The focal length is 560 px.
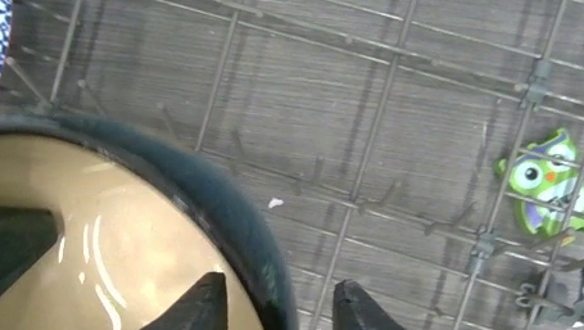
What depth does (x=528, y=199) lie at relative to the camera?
0.362m

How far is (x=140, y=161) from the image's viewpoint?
13.3cm

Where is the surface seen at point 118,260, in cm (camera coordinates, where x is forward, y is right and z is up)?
(18.9, -6.0, -3.3)

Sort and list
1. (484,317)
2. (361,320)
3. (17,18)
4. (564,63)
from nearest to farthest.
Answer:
(361,320) → (564,63) → (484,317) → (17,18)

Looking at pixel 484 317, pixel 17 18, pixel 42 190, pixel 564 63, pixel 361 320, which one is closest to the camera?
pixel 361 320

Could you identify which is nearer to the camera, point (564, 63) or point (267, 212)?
point (564, 63)

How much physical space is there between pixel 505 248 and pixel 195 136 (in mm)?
232

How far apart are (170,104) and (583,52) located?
0.951 feet

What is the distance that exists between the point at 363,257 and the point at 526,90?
15.8 centimetres

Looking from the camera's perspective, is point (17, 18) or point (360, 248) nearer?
point (360, 248)

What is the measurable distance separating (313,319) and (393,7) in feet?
0.744

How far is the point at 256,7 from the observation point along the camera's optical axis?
41.0cm

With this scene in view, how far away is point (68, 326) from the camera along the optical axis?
0.612ft

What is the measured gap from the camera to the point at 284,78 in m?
0.404

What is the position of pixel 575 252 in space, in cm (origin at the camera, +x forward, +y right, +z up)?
(37.5, 19.4, -6.0)

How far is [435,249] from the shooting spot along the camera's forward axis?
0.386 metres

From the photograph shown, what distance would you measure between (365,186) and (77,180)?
0.828ft

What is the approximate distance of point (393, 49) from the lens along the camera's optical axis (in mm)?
392

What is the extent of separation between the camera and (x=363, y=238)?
39.2 cm

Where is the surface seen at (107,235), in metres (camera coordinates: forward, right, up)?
(0.187, -0.063, -0.024)

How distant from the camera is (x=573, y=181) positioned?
363 millimetres

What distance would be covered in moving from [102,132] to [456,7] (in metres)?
0.319
